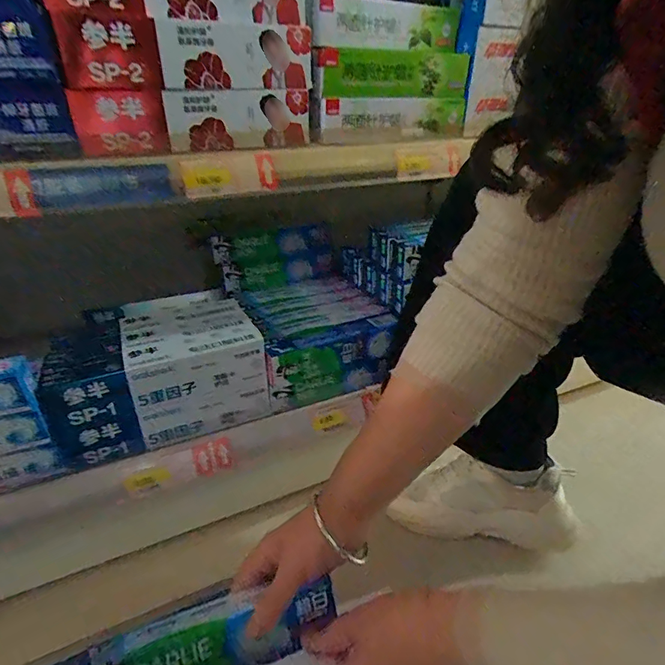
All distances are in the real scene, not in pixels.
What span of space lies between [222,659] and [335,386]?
1.017 feet

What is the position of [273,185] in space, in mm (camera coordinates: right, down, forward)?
(-63, -159, 471)

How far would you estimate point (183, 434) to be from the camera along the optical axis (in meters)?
0.499

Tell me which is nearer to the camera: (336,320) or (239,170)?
(239,170)

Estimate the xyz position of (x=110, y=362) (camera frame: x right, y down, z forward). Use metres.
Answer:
(-0.230, 0.031, 0.452)

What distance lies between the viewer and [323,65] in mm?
456

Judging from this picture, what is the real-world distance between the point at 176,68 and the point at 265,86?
0.275 feet

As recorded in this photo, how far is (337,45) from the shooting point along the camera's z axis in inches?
18.16

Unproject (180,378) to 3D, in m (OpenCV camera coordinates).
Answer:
(-0.163, 0.049, 0.470)

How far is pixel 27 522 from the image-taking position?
452mm

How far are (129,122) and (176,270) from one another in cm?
25.0

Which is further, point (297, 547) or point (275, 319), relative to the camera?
point (275, 319)

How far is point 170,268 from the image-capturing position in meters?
0.604

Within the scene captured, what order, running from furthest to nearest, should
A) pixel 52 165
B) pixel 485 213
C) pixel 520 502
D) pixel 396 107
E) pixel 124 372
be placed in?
pixel 520 502
pixel 396 107
pixel 124 372
pixel 52 165
pixel 485 213

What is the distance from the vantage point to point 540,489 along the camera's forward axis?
1.831 ft

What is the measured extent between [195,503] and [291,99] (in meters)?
0.481

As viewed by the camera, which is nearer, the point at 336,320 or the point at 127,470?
the point at 127,470

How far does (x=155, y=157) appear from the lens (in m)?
0.418

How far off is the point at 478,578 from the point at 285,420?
311 millimetres

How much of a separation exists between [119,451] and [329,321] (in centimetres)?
28.8

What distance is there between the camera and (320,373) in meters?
0.542

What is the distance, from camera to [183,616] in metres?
0.343

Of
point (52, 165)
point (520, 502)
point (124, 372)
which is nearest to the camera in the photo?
point (52, 165)
